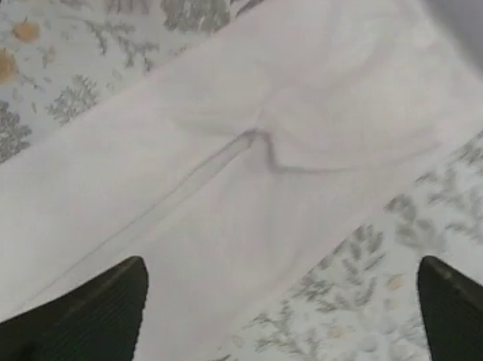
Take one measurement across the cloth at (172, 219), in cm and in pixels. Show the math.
True size ≈ 21.4 cm
Edge pixels: (101, 105), (237, 323)
Size in the image = √((237 - 101)² + (323 - 105)²) = 257 px
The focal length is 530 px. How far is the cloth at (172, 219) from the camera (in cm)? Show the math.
Distance from the camera = focal length × true size / size in the image = 530 × 21.4 / 257 = 44.1 cm
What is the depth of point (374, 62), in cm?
50.2
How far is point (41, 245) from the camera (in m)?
0.41
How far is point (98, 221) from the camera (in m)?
0.43
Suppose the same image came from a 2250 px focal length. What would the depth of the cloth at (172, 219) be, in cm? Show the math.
Distance from the camera = focal length × true size / size in the image = 2250 × 21.4 / 257 = 187.4 cm
